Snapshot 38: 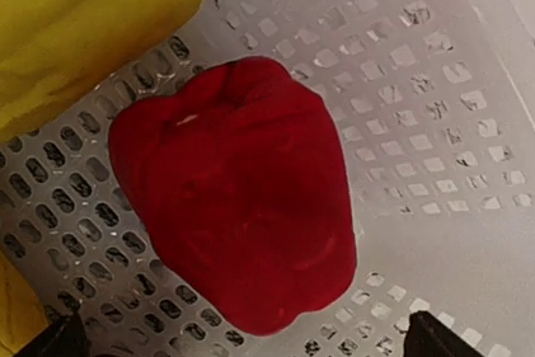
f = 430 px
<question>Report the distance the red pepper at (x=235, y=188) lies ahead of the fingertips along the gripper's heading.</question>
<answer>Approx. 32 mm.</answer>
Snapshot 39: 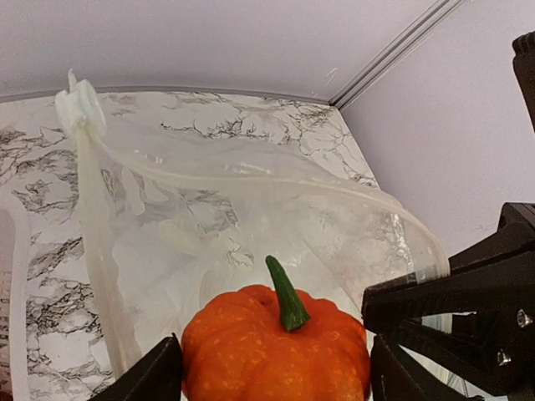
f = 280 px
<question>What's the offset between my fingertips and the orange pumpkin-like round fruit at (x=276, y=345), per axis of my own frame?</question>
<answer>You'd move 0 mm right, 17 mm up and 10 mm back.</answer>
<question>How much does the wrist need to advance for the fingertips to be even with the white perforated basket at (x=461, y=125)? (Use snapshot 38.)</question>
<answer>About 51 mm along the axis.</answer>
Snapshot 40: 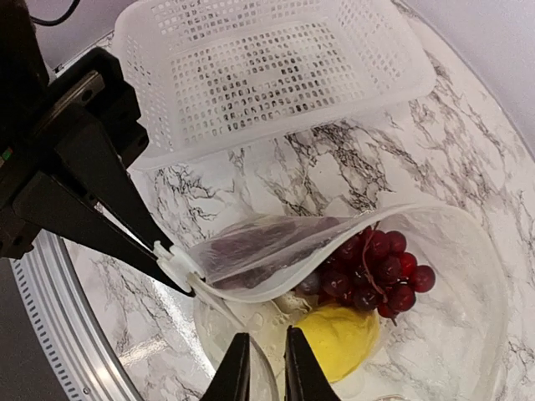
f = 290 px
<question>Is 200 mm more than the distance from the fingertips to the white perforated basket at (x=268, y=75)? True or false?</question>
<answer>false</answer>
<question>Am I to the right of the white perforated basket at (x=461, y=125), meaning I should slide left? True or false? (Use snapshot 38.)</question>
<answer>false</answer>
